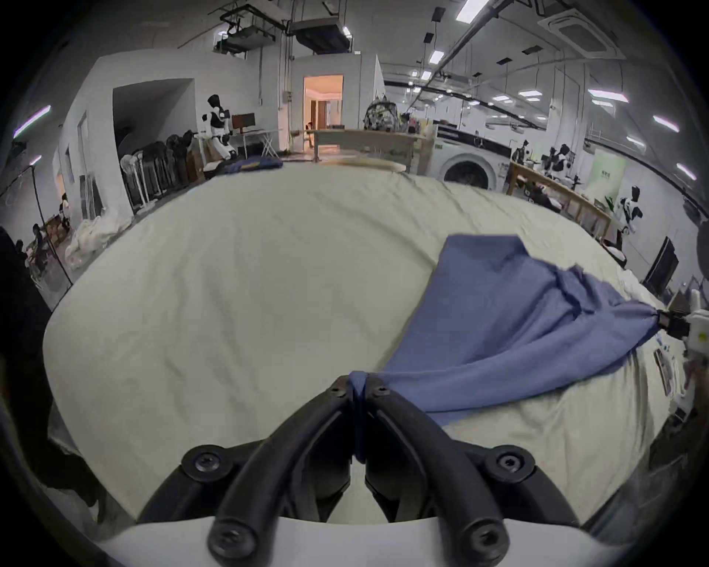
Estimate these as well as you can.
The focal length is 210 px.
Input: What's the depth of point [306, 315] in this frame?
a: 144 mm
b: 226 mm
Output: b: 226 mm
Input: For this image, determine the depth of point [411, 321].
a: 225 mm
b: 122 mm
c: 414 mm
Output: a: 225 mm
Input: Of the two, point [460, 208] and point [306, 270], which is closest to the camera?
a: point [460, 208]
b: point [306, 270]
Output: b: point [306, 270]
